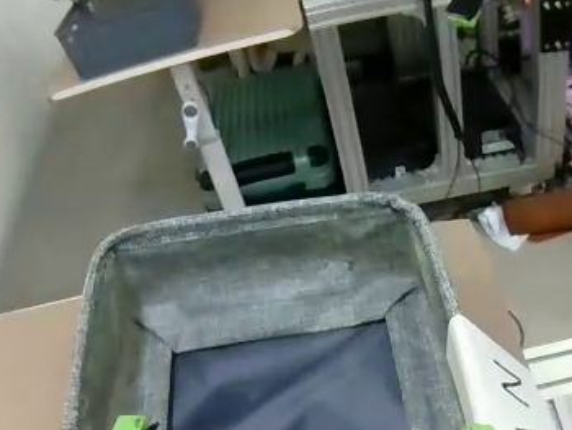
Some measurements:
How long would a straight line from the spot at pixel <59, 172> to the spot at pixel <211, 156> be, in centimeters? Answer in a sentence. The straight-line distance between the spot at pixel <59, 172> and the spot at pixel <211, 156> is 120.7 centimeters.
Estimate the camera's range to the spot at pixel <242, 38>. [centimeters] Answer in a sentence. The distance from the camera to the spot at pixel <242, 38> is 122.4 centimeters.
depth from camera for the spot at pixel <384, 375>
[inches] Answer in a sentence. Measured from the camera, the spot at pixel <384, 375> is 15.3 inches away.
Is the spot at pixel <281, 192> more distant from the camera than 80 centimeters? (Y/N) Y.
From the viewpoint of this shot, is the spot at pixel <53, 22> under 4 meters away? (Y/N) Y.
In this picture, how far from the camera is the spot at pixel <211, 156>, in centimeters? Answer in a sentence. Measured from the camera, the spot at pixel <211, 156> is 142.8 centimeters away.
